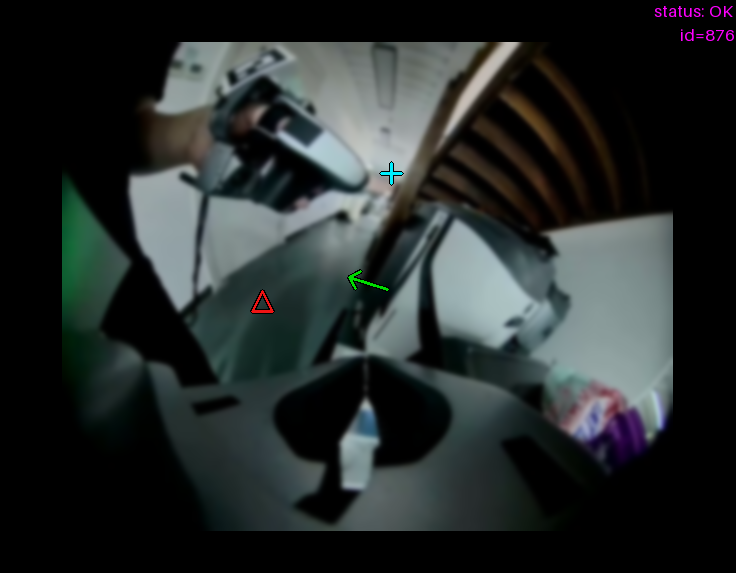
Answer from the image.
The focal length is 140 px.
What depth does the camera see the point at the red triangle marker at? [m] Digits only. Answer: 1.0
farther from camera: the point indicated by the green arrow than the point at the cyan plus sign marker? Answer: Nope.
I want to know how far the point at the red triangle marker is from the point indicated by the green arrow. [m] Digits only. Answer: 1.0
